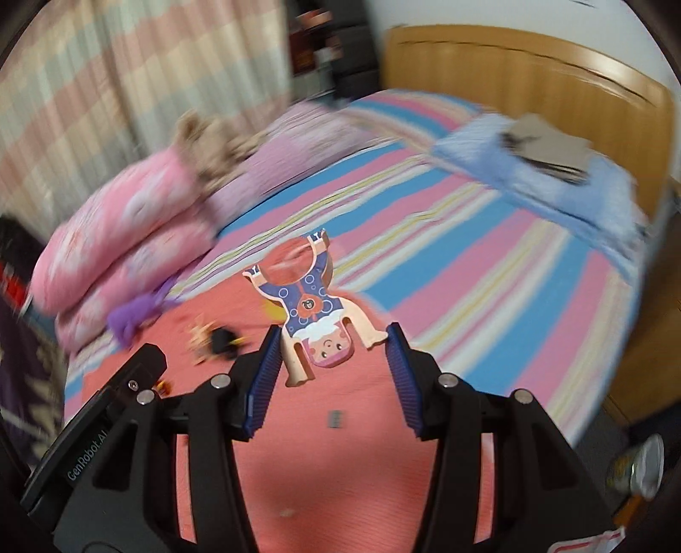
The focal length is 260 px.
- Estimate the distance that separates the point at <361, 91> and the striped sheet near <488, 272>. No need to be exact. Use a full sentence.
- A straight line from the point at <361, 91> to the striped sheet near <488, 272> would be 127 centimetres long.
